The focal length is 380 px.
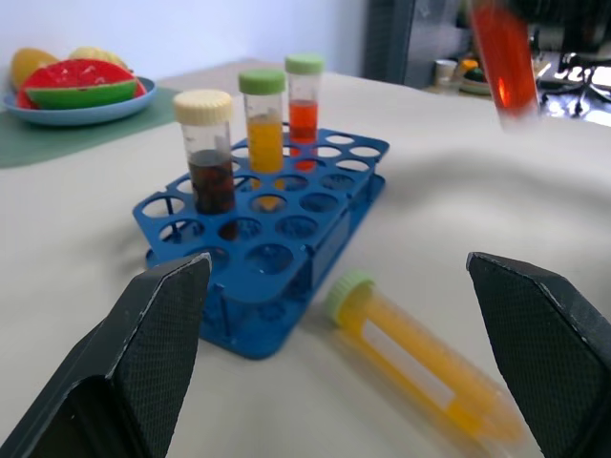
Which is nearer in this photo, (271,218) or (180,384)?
(180,384)

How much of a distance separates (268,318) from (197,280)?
0.477 ft

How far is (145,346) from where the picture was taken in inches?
2.55

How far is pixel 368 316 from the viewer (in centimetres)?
20.8

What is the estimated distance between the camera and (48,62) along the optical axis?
0.53 m

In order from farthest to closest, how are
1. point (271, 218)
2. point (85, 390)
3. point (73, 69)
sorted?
point (73, 69)
point (271, 218)
point (85, 390)

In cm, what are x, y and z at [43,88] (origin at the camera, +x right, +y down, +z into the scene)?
(-33.9, -18.6, 48.7)

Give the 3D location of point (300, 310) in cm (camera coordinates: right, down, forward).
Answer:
(-0.3, 4.9, 23.5)

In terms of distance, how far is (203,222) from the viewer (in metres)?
0.24

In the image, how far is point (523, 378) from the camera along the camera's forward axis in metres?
0.08

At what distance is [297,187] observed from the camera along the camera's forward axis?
0.29m

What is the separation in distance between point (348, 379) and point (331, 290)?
4.9 cm

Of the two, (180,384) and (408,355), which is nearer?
(180,384)

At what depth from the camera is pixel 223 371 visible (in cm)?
20.2

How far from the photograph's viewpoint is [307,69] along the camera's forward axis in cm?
31.6

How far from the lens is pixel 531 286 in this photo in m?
0.07

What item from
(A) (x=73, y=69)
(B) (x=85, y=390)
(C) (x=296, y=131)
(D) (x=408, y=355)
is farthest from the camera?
(A) (x=73, y=69)

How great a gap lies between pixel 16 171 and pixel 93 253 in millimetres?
203

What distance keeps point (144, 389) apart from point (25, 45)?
26.70 inches

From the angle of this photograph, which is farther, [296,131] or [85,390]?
[296,131]

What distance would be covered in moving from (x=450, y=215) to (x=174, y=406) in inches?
11.89

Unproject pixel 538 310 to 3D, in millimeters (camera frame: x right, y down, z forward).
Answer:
(45, 15, 72)

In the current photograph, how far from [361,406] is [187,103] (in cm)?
18.5
